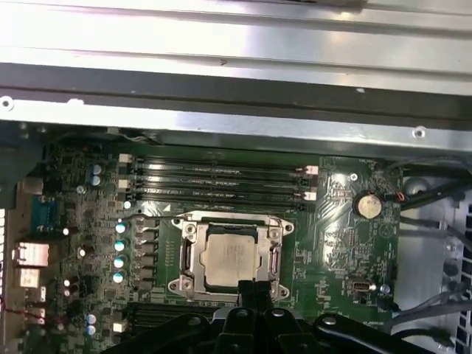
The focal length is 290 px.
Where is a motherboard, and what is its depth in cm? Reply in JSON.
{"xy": [144, 235], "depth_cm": 24.0}
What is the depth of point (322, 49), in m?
0.269
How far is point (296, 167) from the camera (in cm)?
24.3
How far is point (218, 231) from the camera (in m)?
0.241
